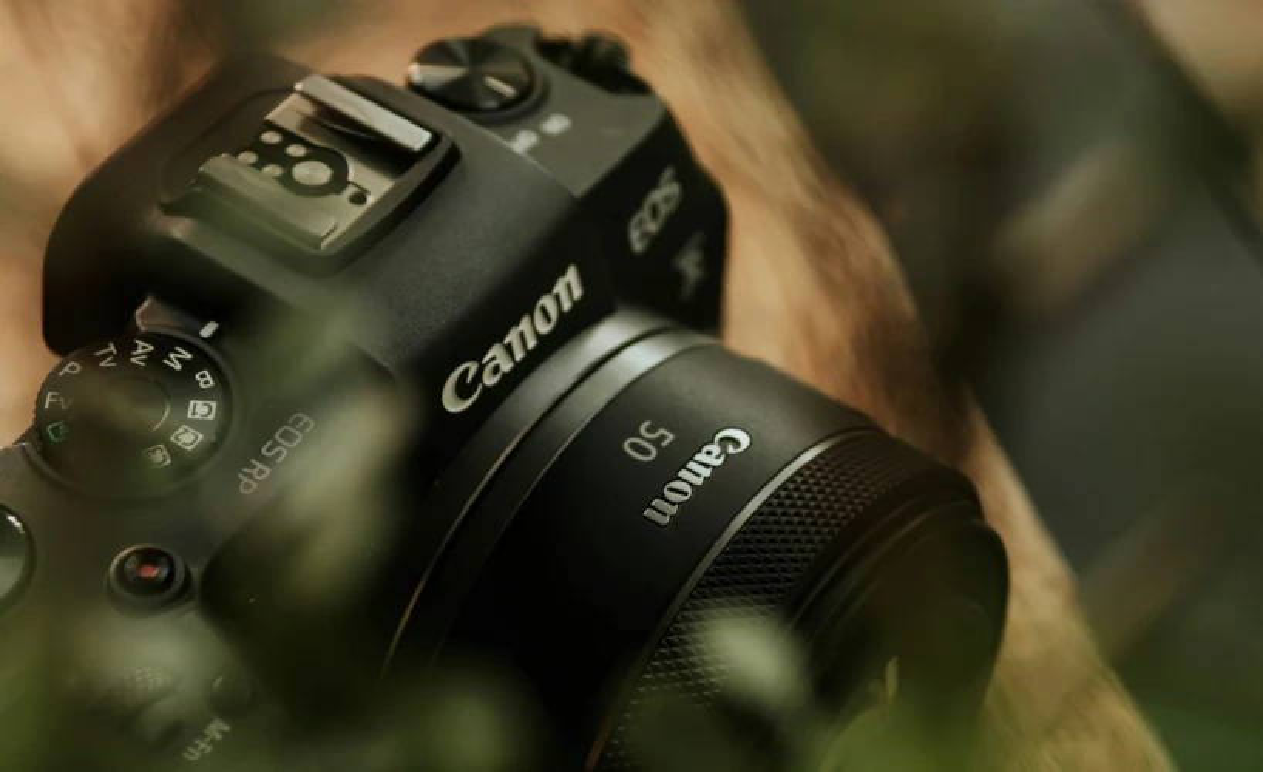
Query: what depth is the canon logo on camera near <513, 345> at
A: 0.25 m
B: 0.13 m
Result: A: 0.25 m
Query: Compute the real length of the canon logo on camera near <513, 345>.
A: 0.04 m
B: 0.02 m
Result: B: 0.02 m
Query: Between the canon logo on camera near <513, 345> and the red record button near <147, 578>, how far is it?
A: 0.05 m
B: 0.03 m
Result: A: 0.05 m
